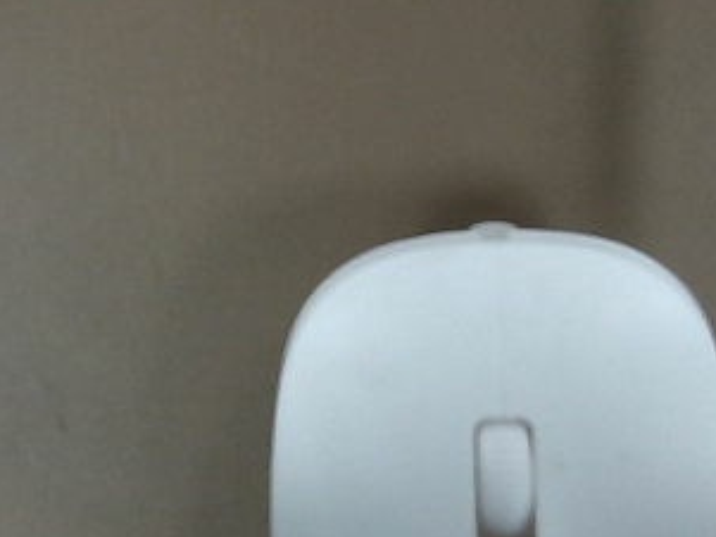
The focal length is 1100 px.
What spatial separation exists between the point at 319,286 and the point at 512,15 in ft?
0.14

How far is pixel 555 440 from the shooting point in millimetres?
137

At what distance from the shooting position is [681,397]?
0.14 m

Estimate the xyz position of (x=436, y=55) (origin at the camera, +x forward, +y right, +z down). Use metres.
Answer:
(0.146, 0.011, -0.029)

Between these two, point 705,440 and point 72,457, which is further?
point 72,457

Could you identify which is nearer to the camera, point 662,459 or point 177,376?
point 662,459

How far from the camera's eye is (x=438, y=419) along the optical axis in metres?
0.14

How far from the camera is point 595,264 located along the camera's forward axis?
0.452ft

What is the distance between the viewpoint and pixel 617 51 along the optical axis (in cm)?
14.4

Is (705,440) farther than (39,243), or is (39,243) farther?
(39,243)

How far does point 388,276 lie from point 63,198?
49 mm

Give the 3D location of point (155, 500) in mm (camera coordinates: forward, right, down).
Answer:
(169, -30, 35)

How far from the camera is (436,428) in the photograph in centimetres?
13.8

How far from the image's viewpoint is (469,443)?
0.453 ft

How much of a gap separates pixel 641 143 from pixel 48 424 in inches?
3.74

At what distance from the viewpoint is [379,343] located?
0.14 metres

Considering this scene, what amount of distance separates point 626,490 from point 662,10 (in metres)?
0.06

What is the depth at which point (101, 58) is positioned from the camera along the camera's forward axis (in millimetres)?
149

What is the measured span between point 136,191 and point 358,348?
4.0cm

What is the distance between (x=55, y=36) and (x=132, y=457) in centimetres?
6.2

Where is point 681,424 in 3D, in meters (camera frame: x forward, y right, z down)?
(0.137, 0.041, 0.020)
